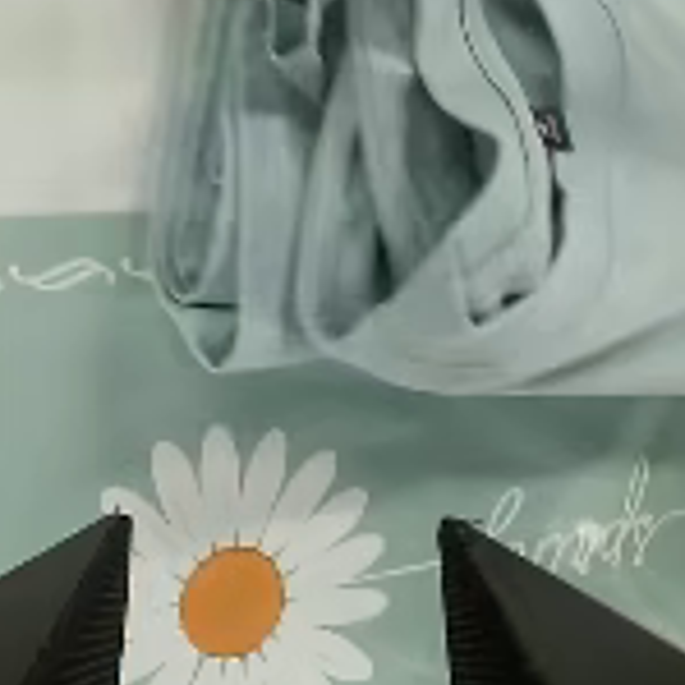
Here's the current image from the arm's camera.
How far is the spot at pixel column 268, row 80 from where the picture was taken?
I'd say 14.2 inches.
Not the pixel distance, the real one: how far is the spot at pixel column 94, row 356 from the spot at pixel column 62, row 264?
Somewhere around 1.2 inches.
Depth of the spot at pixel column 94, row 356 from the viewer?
Close to 13.1 inches.
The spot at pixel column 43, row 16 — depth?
Looks like 12.8 inches.
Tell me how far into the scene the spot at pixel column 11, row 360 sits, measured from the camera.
About 12.7 inches from the camera.
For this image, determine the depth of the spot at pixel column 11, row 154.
Close to 12.6 inches.
